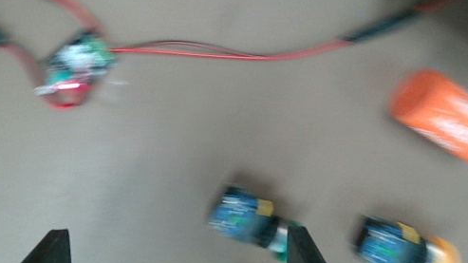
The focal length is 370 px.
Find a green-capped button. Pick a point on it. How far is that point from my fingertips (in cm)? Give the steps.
Where the fingertips would meet: at (181, 236), depth ≈ 16.4 cm
Green-capped button: at (249, 218), depth ≈ 31.0 cm
Forward = object depth − fingertip depth = 31.0 − 16.4 = 14.6 cm
Right of the fingertips ≈ 4.8 cm
Down from the fingertips ≈ 4.1 cm
Total distance = √(forward² + right² + down²) = √(14.6² + 4.8² + 4.1²) = 15.9 cm
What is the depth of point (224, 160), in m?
0.327
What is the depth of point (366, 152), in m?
0.324
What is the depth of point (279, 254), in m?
0.326
